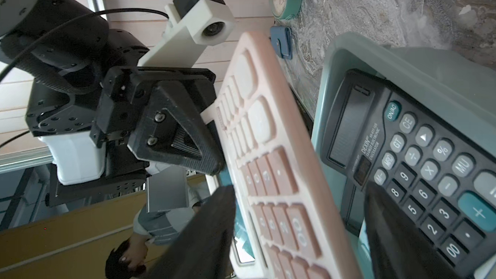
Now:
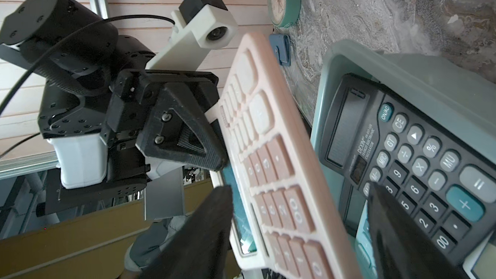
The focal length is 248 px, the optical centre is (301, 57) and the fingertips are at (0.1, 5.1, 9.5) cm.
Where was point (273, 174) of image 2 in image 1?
[273, 188]
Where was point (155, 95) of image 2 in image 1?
[148, 94]
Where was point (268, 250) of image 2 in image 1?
[267, 262]
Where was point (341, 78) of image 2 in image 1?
[344, 74]
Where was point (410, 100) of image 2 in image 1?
[419, 98]
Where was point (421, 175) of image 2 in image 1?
[430, 179]
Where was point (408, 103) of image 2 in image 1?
[416, 101]
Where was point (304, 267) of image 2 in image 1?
out of view
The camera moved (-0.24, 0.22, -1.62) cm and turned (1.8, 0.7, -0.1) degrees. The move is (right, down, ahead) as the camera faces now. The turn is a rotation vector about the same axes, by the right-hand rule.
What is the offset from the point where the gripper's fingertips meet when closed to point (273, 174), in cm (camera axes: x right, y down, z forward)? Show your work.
In image 1: (273, 188)
Lens distortion: small
With the camera's turn undone = (273, 188) rotated by (-1.8, -0.7, 0.1) degrees = (269, 198)
Shift in y = 198 - 174 = 24 px
Pixels from centre = 198 - 57 = 141 px
Depth = (focal length × move down - pixels from centre × move ahead) / shift = (248 × 0.22 - 141 × (-1.62)) / 24 = (54.56 - (-228.42)) / 24 = 282.98 / 24 = 11.8 cm
Right of the camera ≈ -1.3 cm
Down from the camera ≈ 5.2 cm
From the fingertips = (right, down, depth) - fingertips = (-1.3, 5.2, 11.8) - (0.1, 5.1, 9.5) = (-1.4, 0.1, 2.3) cm
Between the fingers? no
